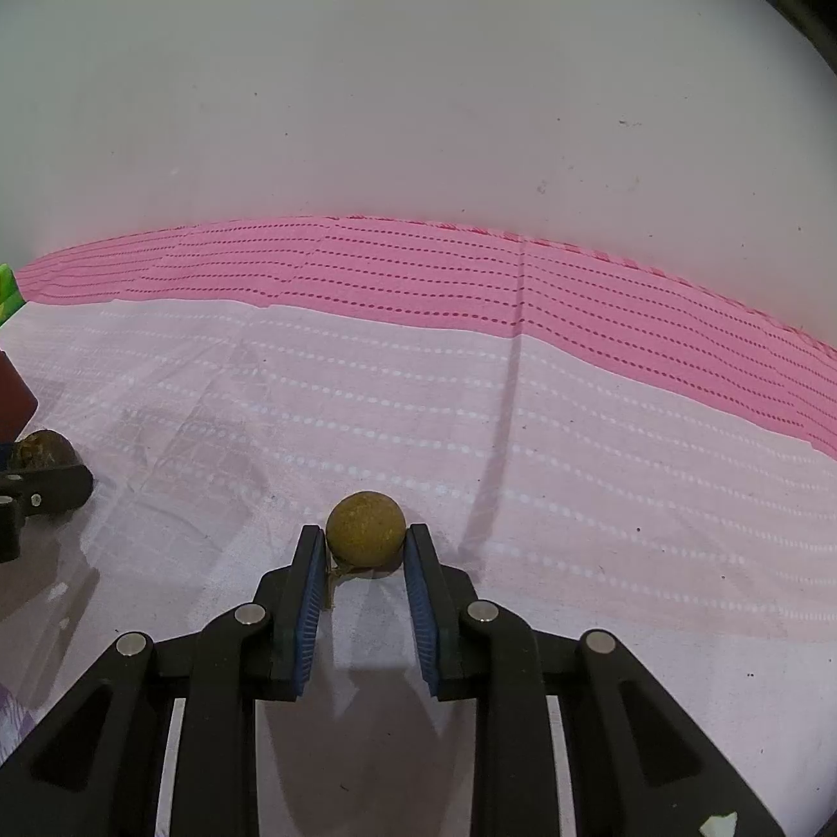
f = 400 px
Q: Left or right: in which direction does the brown fruit located at (x=43, y=449) need to move to be horizontally centred, with the camera kept still?
A: right
Q: To get to the brown fruit located at (x=43, y=449) in this view, which way must the small tan round fruit located at (x=366, y=530) slide, left or right?
A: left
Q: Is the small tan round fruit located at (x=366, y=530) wider than what fits between fingers that open to 1 cm? Write 1 for yes and 0 for no.
A: 1
